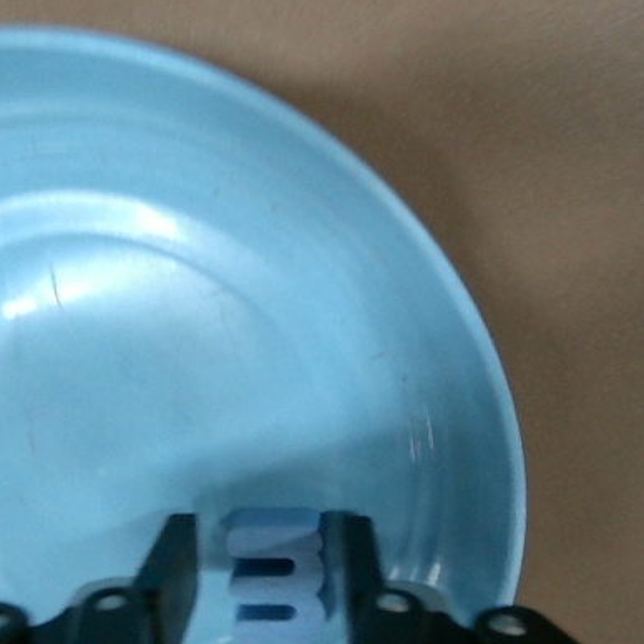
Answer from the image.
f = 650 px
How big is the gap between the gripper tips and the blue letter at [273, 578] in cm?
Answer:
0.9
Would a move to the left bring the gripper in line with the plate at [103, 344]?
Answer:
Yep.
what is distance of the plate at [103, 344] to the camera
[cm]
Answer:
15.2
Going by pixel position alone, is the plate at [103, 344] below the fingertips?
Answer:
Nope.
